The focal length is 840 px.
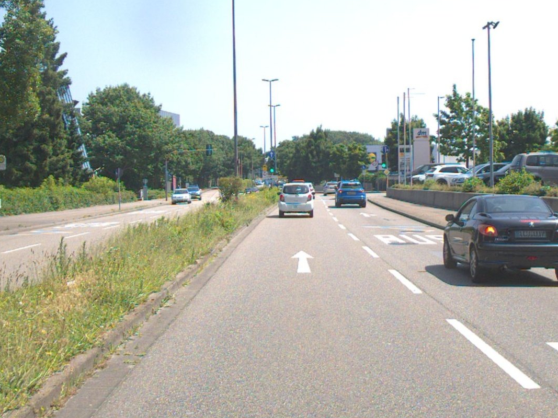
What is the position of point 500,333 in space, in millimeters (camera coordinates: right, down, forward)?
(2307, 1241, 8759)

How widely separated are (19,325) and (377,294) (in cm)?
631

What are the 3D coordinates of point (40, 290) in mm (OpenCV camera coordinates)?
(-2759, 905, 9933)

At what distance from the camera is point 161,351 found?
305 inches

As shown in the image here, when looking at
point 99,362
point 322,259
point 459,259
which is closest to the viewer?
point 99,362

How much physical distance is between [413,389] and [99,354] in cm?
266

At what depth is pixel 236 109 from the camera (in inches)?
1505

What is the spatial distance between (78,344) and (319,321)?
318 centimetres

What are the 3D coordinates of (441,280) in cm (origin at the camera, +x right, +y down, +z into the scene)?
(267, 112, 1383)

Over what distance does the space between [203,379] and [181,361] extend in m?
0.49

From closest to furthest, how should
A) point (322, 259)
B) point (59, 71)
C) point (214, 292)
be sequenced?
point (214, 292)
point (322, 259)
point (59, 71)

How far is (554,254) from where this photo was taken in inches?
492

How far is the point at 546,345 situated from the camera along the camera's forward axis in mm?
8155

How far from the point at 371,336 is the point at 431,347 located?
2.81ft

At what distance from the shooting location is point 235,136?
38.3 metres

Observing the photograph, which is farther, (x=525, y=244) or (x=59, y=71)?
(x=59, y=71)

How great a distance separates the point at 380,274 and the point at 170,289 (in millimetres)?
4547

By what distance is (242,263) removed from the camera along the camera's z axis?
54.5 ft

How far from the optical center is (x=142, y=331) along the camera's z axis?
884cm

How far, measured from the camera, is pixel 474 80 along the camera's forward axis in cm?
4083

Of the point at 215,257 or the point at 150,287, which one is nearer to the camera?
the point at 150,287

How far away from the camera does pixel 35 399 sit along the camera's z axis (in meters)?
5.33

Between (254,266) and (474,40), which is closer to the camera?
(254,266)
